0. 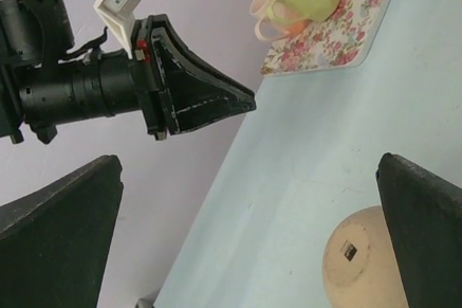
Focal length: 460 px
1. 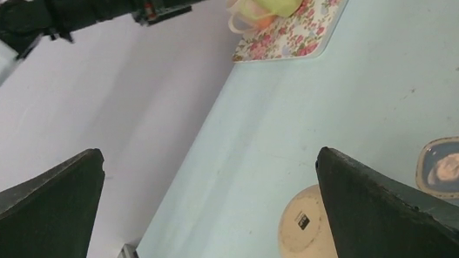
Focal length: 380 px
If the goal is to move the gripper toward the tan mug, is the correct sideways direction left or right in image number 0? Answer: right
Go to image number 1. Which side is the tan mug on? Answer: right
